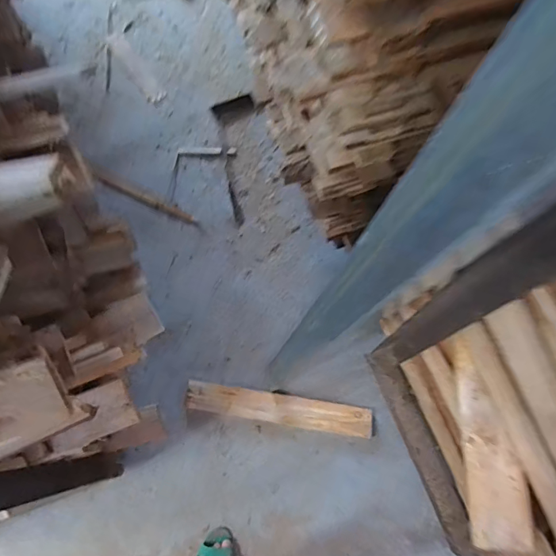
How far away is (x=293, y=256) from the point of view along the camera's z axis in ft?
3.982

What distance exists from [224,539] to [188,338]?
0.508 meters

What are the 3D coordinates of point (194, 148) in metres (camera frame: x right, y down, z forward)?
(-0.258, -0.397, 1.356)

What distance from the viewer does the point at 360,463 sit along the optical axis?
3.414 feet

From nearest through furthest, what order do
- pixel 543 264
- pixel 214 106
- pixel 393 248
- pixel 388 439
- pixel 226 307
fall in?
pixel 393 248
pixel 543 264
pixel 388 439
pixel 226 307
pixel 214 106

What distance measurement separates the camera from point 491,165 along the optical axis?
0.191m

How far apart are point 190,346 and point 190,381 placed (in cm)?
9.9

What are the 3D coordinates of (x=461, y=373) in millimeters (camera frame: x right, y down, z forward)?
(272, 143, 627)

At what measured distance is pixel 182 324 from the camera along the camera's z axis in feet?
3.854

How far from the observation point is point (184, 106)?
4.619 ft

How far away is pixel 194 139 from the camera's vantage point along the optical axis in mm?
1367

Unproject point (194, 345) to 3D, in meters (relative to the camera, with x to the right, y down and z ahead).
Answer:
(-0.229, 0.187, 1.155)

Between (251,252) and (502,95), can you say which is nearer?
(502,95)

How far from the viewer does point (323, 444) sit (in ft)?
3.455

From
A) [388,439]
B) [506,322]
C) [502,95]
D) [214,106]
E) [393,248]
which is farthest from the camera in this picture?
[214,106]

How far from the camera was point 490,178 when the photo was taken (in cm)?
19.3

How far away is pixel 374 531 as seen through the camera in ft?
3.257

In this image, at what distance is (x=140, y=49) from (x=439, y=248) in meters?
1.545

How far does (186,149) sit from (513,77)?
4.186ft

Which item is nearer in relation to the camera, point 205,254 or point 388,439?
point 388,439

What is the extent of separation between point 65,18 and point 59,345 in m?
1.393

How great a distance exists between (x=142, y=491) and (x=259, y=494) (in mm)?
292

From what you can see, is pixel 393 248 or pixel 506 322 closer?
pixel 393 248
